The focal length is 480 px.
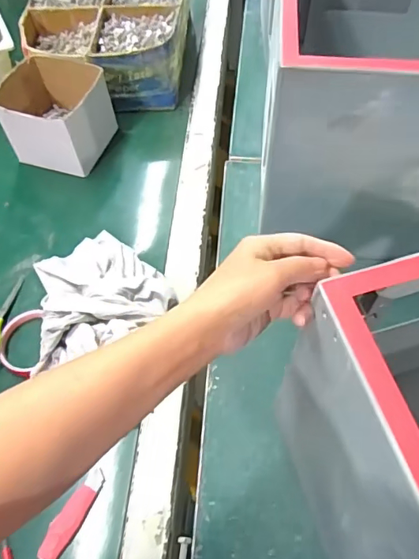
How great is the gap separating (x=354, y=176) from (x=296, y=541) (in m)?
0.407

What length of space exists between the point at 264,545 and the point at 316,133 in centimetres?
44.1

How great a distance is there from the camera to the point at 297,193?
57.9 cm

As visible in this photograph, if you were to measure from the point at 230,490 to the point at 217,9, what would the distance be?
3.119 feet

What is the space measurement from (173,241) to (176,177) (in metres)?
0.128

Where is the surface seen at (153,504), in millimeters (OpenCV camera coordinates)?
(-60, 242, 538)

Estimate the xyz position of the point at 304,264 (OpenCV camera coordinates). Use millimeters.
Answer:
(65, -10, 326)

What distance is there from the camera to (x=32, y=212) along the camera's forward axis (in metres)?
0.762

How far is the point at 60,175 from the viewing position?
807 mm

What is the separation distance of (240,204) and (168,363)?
49.6 centimetres

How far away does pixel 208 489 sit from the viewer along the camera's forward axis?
1.805ft

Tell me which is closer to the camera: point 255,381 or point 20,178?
point 255,381

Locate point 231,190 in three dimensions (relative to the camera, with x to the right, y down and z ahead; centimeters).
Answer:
(3.6, -14.4, 77.1)

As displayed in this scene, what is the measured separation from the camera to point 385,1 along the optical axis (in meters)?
0.672

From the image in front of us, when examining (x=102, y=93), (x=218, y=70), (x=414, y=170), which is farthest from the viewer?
(x=218, y=70)

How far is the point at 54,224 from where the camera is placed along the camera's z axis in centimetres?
74.8

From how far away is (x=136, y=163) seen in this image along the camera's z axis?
2.652 ft

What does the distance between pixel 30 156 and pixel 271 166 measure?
0.439 meters

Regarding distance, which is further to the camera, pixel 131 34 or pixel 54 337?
pixel 131 34

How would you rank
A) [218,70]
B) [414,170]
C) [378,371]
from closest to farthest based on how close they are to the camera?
1. [378,371]
2. [414,170]
3. [218,70]

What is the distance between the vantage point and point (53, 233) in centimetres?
73.7

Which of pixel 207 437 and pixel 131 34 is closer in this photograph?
pixel 207 437

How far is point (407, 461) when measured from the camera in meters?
0.264
